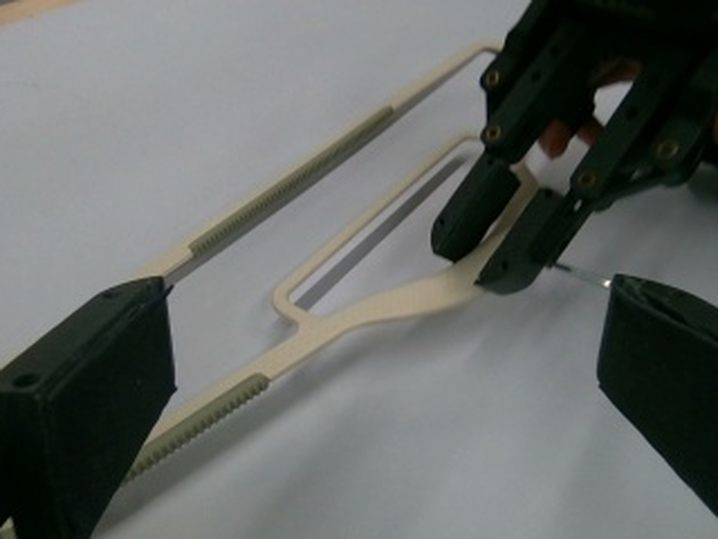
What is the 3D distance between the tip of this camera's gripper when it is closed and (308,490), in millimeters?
74

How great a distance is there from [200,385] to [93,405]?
0.11 metres

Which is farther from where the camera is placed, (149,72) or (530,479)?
(149,72)

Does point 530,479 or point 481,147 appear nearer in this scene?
point 530,479

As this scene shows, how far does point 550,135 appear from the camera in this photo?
0.650 ft

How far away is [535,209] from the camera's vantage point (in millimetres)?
161

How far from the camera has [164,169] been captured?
24.7cm

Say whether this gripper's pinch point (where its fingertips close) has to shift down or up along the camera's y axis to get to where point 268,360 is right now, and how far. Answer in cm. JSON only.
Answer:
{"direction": "down", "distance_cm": 2.5}

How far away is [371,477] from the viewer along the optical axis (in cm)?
15.5

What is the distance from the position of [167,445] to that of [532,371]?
131 mm

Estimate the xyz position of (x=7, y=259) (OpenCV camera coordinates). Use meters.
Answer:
(-0.152, -0.004, 0.202)

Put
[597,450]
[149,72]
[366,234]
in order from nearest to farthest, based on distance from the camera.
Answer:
1. [597,450]
2. [366,234]
3. [149,72]

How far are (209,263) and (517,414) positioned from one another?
136 millimetres

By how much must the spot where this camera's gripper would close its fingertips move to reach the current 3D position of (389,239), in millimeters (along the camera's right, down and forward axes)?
(10, -21, 111)

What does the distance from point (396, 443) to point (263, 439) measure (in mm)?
44

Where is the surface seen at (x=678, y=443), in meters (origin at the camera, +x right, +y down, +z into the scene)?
(0.050, 0.027, 0.078)

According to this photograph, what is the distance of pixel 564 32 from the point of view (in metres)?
0.17

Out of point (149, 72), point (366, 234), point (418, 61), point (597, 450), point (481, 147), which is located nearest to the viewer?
point (597, 450)

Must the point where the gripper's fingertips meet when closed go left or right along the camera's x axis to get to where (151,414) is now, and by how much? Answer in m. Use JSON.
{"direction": "left", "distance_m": 0.040}

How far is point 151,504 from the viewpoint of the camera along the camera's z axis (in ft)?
0.47

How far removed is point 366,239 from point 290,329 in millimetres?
59

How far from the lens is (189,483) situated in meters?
0.15

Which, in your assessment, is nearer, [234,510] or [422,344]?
[234,510]

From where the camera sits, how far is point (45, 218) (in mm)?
219

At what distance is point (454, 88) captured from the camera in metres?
0.32

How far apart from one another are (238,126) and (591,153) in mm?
191

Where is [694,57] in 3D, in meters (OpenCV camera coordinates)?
(0.098, -0.062, 0.146)
